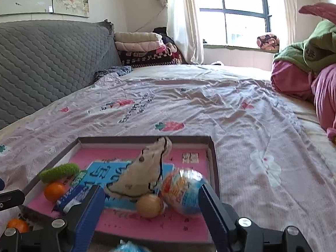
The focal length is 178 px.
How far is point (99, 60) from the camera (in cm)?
141.3
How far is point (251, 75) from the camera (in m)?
0.975
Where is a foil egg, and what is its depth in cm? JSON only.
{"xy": [183, 190], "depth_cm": 19.0}
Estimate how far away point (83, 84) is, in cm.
120.9
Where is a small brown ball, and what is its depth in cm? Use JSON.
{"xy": [149, 205], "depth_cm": 20.5}
